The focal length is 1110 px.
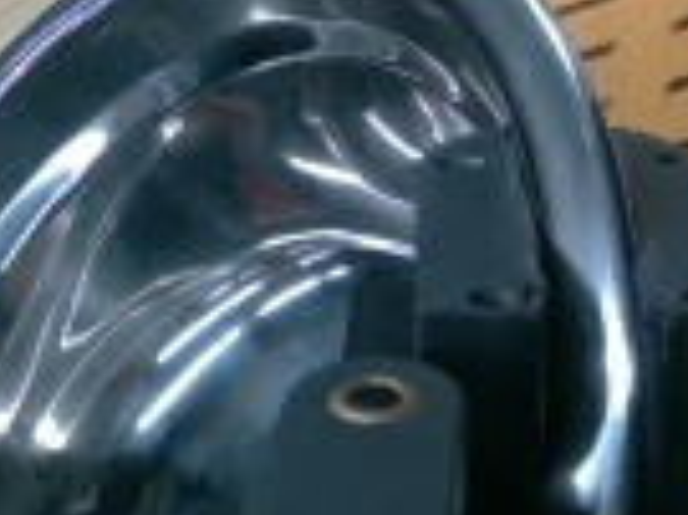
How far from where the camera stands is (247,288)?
0.579ft

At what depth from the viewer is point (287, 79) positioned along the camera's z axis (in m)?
0.170

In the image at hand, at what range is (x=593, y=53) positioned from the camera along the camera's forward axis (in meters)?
0.231

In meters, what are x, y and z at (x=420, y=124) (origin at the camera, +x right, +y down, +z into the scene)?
(0.011, -0.019, 0.156)

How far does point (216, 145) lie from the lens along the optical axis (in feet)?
0.583

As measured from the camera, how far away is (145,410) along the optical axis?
17.9 centimetres

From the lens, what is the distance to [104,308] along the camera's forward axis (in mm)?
186

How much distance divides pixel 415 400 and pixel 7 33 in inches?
17.48

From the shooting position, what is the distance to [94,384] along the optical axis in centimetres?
18.3

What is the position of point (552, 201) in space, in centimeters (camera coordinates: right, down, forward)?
(1.7, -0.5, 8.8)

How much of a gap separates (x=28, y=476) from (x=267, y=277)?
49 millimetres

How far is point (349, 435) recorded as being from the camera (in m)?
0.069

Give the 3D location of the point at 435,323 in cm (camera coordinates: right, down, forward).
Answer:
(0.6, 0.4, 7.7)

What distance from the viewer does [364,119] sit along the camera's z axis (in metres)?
0.163

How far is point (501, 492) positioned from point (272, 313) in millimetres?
96
